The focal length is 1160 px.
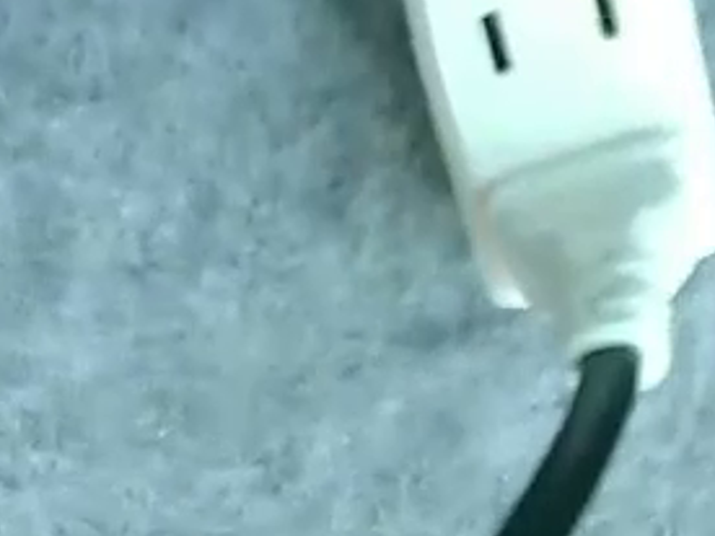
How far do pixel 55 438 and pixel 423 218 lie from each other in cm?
6.7

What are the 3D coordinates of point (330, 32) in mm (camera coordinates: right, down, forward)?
(-3, -30, 153)

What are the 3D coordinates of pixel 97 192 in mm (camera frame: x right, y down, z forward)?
(-36, -10, 163)

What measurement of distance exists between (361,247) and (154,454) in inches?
1.85

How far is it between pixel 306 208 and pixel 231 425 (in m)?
0.04

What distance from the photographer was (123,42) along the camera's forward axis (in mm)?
156

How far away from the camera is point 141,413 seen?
174mm

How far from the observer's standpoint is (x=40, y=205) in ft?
0.54

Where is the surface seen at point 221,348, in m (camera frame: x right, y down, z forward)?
(-0.020, 0.012, 0.169)

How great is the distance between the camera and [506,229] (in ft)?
0.47

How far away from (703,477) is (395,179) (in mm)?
63

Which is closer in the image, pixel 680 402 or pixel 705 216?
pixel 705 216

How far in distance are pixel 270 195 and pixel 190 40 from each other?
2.3 centimetres

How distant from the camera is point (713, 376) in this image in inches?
6.44

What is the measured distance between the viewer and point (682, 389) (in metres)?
0.17

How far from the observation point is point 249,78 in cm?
15.6

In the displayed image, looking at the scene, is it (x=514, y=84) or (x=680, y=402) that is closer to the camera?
(x=514, y=84)

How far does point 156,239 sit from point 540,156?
0.185 feet

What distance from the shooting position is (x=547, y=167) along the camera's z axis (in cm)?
14.0

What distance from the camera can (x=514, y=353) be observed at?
0.542 ft
